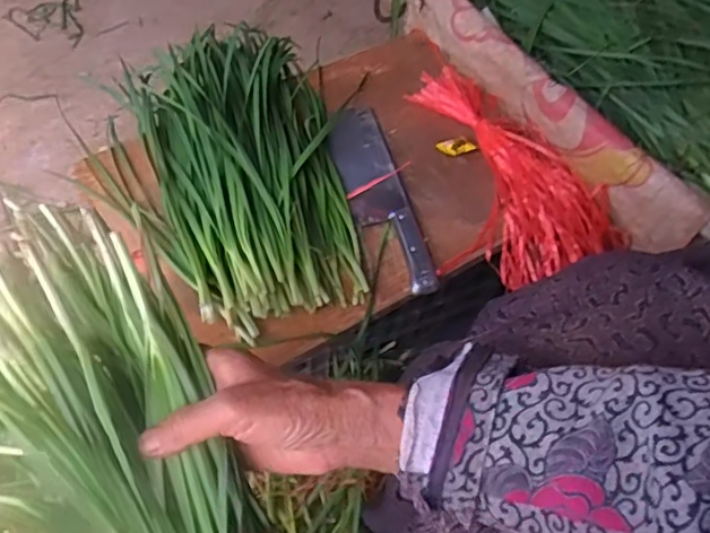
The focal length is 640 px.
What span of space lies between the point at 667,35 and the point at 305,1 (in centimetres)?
91.0

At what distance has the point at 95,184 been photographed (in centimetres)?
73.9

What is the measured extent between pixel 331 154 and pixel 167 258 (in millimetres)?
235

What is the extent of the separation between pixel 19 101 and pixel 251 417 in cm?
114.7

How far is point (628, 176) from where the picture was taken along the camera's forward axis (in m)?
0.725

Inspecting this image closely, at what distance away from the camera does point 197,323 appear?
0.649m

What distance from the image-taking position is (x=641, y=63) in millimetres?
766

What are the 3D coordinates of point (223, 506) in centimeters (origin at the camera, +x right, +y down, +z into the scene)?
(-7.9, 14.4, 38.2)

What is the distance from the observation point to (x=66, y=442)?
1.210 ft

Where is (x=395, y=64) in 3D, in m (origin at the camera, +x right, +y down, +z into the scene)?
(0.055, -0.279, 0.880)

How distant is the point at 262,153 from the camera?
72.1 centimetres

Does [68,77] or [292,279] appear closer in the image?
[292,279]

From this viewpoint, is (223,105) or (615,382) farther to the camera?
(223,105)

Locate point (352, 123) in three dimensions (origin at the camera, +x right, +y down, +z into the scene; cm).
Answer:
(-0.4, -18.2, 81.0)

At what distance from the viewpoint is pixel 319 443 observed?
1.219 ft

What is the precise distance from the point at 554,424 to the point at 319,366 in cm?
53.4

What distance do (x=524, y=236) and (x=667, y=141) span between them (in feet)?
0.669

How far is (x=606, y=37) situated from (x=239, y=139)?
1.528 feet

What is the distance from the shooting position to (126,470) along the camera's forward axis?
369mm

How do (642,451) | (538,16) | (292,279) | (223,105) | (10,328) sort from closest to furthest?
(642,451) < (10,328) < (292,279) < (223,105) < (538,16)

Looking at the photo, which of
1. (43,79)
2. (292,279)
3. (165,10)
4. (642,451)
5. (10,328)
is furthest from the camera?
(165,10)

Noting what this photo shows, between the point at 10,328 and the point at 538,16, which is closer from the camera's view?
the point at 10,328

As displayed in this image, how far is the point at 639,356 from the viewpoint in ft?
1.443
